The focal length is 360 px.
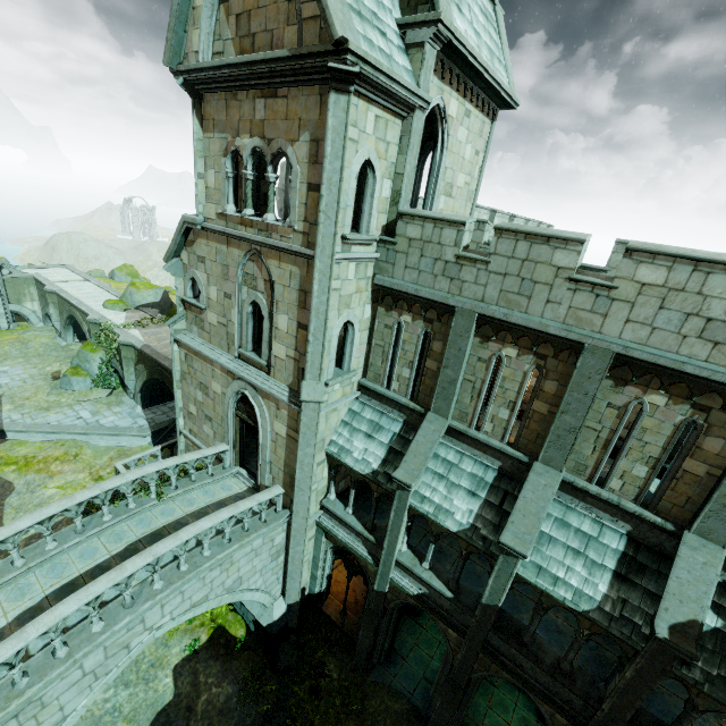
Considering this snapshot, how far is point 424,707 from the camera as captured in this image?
13.3 meters

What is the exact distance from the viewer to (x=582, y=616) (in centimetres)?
857

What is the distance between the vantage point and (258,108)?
9.55 m

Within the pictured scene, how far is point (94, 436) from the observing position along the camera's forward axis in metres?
22.9

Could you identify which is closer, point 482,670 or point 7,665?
point 7,665

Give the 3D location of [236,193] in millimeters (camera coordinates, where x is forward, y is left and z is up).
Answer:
(14422, 5025, 6738)

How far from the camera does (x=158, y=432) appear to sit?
2388 centimetres

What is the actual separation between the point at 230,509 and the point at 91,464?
54.1ft

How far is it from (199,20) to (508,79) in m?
10.4

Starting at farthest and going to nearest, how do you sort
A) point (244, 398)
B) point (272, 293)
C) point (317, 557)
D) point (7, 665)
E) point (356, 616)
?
point (356, 616), point (317, 557), point (244, 398), point (272, 293), point (7, 665)

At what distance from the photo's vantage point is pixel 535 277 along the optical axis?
28.2 feet

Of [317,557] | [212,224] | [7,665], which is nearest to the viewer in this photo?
[7,665]

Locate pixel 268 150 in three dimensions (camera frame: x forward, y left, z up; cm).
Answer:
(962, 251, 564)

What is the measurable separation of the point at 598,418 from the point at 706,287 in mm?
3404

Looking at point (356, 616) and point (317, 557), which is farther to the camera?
point (356, 616)

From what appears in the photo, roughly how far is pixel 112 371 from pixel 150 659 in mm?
19981

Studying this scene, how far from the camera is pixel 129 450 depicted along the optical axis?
22.9 meters

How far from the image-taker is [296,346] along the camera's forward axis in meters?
10.9

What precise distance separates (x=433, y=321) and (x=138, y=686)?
16282mm

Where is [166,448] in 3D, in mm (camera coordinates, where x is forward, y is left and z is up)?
(23375, 12674, -5515)

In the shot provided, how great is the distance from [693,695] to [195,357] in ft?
55.1

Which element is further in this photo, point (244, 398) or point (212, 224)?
point (244, 398)

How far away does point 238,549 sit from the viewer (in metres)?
11.1
